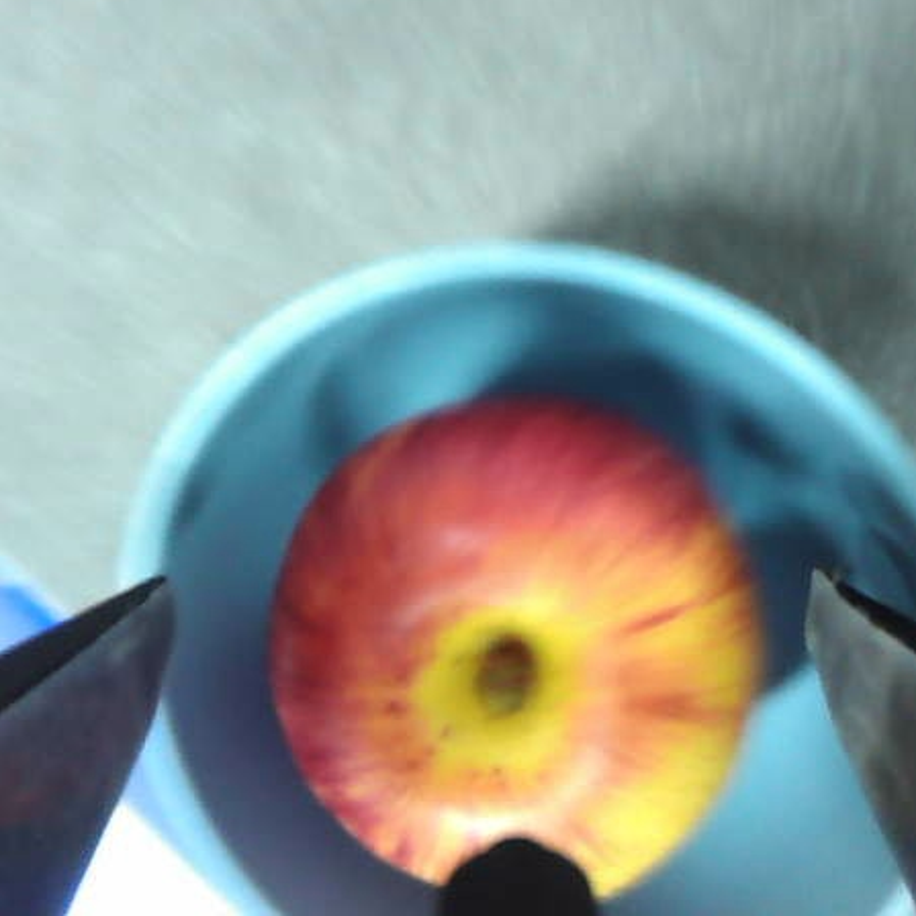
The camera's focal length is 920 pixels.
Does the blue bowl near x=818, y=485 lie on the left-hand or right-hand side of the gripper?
Pretty sure it's right.
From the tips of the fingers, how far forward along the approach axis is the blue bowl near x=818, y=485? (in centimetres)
Close to 1.4 cm.
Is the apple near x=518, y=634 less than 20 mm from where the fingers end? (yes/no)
yes
